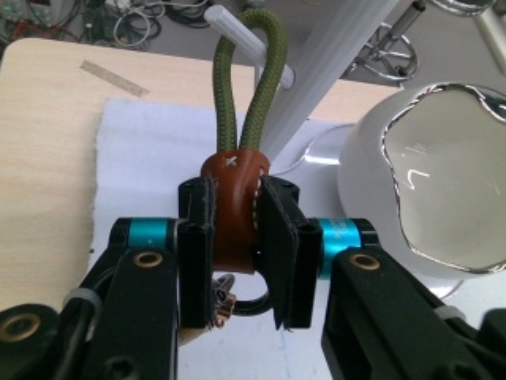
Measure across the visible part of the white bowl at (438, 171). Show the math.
True size ≈ 12.4 cm
Edge pixels: (437, 84), (437, 276)
Apparent size = 276 - 84 = 192 px
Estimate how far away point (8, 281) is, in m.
0.230
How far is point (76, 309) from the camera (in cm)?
6.3
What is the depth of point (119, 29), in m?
1.204
